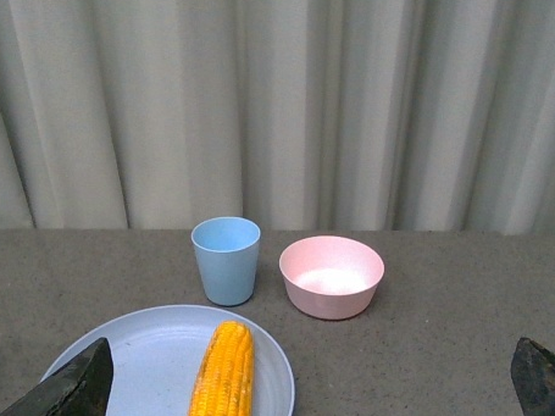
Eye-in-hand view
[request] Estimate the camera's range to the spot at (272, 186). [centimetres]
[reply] Roughly 70.5 cm
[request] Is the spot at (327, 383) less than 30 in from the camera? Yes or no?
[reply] Yes
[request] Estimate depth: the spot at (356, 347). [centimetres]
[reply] Roughly 49.5 cm
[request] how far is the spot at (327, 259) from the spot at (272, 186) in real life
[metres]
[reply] Roughly 0.152 m
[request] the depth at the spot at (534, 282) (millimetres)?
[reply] Roughly 607 mm
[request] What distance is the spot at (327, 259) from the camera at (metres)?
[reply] Roughly 0.610 m
